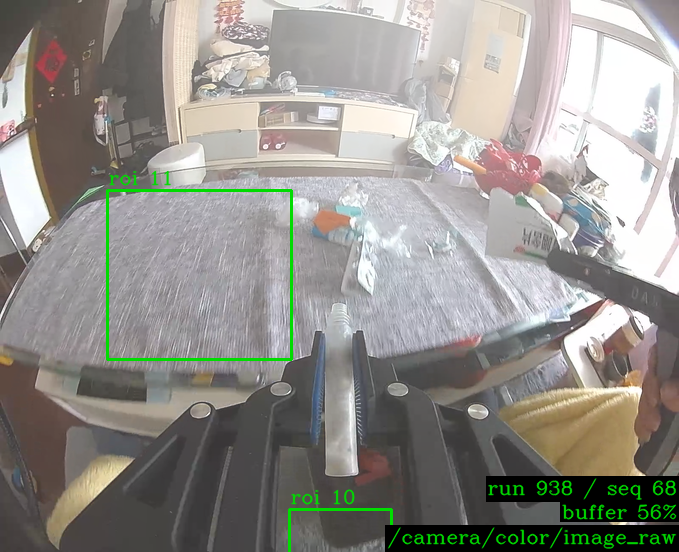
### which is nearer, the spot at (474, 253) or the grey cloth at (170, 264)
the grey cloth at (170, 264)

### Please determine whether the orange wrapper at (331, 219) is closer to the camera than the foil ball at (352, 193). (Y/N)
Y

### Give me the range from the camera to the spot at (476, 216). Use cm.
47.9 cm

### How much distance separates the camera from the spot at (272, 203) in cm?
40.3 cm

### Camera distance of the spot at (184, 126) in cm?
116.9 cm

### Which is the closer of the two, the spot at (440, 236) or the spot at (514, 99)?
the spot at (440, 236)

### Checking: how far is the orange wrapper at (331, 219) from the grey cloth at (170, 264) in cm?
21.9 cm

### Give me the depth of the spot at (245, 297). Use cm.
26.1 cm

